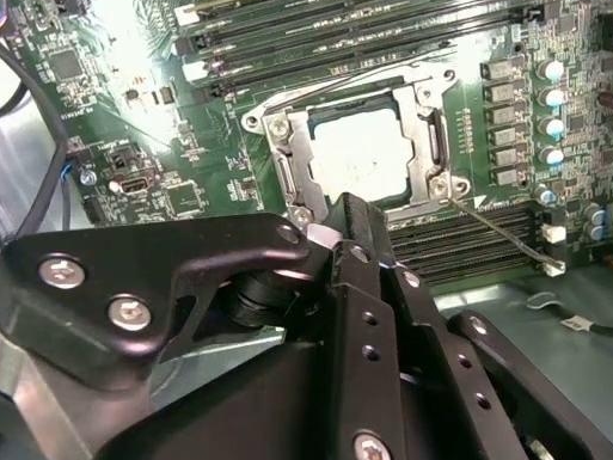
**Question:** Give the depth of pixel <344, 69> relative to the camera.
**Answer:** Close to 21.9 cm.

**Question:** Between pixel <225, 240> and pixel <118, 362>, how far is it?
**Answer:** The distance is about 3.9 cm.

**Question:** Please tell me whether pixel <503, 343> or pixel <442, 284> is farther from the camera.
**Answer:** My answer is pixel <442, 284>.

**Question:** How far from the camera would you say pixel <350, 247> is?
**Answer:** About 12.7 cm from the camera.

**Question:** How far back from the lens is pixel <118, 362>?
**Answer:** About 6.6 cm.

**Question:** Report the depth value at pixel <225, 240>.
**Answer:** The camera is 9.9 cm from pixel <225, 240>.

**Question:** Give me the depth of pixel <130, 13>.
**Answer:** About 21.3 cm from the camera.

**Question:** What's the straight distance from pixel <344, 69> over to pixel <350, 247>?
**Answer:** They're about 12.1 cm apart.

